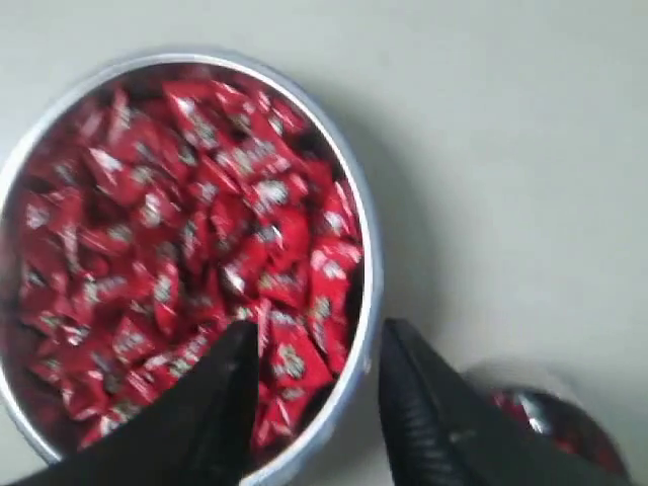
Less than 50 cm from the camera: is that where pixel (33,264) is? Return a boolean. True
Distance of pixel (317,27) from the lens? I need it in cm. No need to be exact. 30 cm
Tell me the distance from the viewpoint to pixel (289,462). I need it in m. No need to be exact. 0.23 m
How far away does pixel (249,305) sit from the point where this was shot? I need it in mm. 269 mm
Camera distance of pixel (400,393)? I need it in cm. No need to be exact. 10 cm
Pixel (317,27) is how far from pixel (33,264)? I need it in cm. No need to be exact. 21 cm
